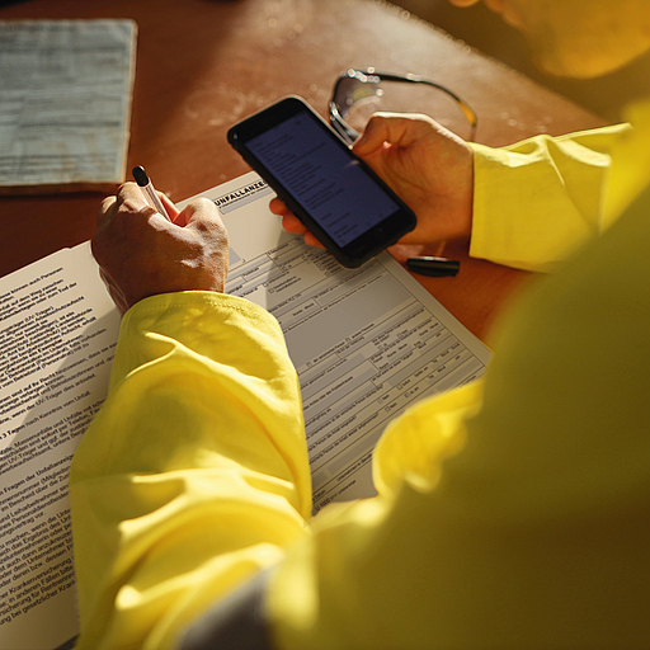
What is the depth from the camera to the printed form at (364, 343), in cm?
46.7
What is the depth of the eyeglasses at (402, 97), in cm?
65.7
